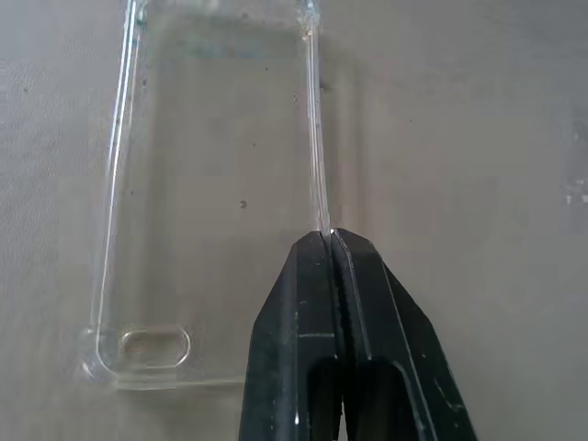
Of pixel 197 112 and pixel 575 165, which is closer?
pixel 197 112

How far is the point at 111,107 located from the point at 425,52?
4.54 inches

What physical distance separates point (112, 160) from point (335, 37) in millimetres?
88

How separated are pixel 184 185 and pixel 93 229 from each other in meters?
0.027

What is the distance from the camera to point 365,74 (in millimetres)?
129

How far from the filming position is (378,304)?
0.065 metres

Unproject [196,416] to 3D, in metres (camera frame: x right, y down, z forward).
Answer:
(-0.024, 0.049, 0.090)

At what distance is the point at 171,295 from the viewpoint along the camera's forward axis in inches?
3.82

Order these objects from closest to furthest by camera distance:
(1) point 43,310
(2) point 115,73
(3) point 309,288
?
(3) point 309,288
(1) point 43,310
(2) point 115,73

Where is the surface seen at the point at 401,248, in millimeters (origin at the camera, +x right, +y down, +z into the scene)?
(34, 8, 113)

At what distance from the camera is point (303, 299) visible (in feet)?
0.214

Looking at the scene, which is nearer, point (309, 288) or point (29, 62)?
point (309, 288)

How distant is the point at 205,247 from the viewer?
0.335ft

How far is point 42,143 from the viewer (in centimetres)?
10.0

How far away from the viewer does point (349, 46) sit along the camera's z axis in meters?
0.131

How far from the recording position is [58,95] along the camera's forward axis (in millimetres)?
105

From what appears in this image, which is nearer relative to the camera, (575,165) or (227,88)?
(227,88)

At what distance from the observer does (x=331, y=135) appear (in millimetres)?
119

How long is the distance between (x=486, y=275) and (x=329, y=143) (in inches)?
2.63

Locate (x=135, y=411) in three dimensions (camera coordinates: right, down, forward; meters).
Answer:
(-0.039, 0.047, 0.088)

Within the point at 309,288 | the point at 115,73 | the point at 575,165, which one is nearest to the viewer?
the point at 309,288

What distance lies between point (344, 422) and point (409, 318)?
0.023 meters
